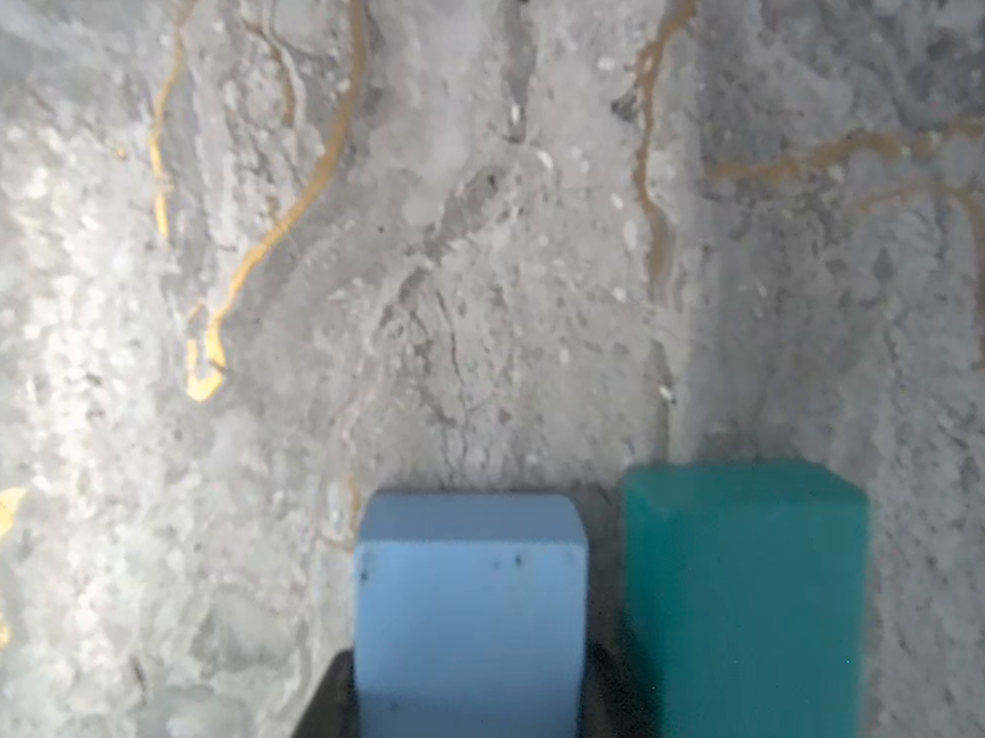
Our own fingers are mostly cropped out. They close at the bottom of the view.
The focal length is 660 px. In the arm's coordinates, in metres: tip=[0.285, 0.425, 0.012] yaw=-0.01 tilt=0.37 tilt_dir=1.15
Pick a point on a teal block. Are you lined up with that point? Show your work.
Teal block: pixel (744, 564)
Where the gripper would land: (479, 689)
Error right in the image ≈ 0.031 m
Error up in the image ≈ 0.022 m
Image right, in the arm's axes = (cos(yaw), sin(yaw)) = (cos(-0.01), sin(-0.01)) = (1.000, -0.010)
Image up, in the arm's axes = (-sin(yaw), cos(yaw)) = (0.010, 1.000)
Move = error right × image right + error up × image up = 0.031 × (1.000, -0.010) + 0.022 × (0.010, 1.000) = (0.031, 0.022) m
New position = tip + move = (0.285, 0.425) + (0.031, 0.022) = (0.316, 0.447) m
Length of the move = √(0.031² + 0.022²) = 0.038 m
Lined up (within 0.02 m)? 0.038 ≥ 0.02, so no
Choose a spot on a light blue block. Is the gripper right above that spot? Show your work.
Light blue block: pixel (474, 568)
Where the gripper would land: (479, 689)
Error right in the image ≈ -0.002 m
Error up in the image ≈ 0.025 m
Image right, in the arm's axes = (cos(yaw), sin(yaw)) = (cos(-0.01), sin(-0.01)) = (1.000, -0.010)
Image up, in the arm's axes = (-sin(yaw), cos(yaw)) = (0.010, 1.000)
Move = error right × image right + error up × image up = -0.002 × (1.000, -0.010) + 0.025 × (0.010, 1.000) = (-0.002, 0.025) m
New position = tip + move = (0.285, 0.425) + (-0.002, 0.025) = (0.283, 0.450) m
Length of the move = √((-0.002)² + 0.025²) = 0.025 m
Lined up (within 0.02 m)? 0.025 ≥ 0.02, so no
